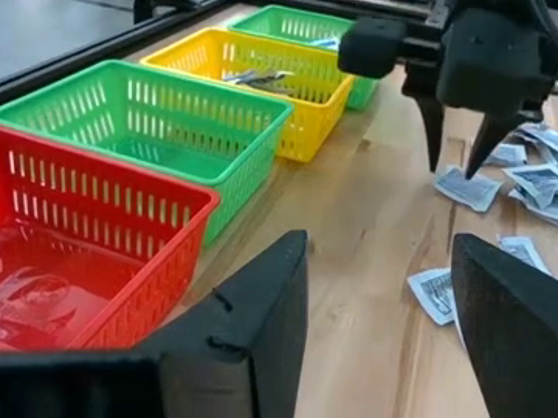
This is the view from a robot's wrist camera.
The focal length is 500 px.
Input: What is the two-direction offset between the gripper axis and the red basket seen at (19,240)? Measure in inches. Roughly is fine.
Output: 8 in to the left, 3 in down.
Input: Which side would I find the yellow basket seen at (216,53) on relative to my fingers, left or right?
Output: Left.
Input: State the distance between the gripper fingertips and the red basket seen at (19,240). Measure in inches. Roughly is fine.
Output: 10 in.
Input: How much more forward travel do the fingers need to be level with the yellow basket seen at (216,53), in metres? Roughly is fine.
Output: 0.39 m.
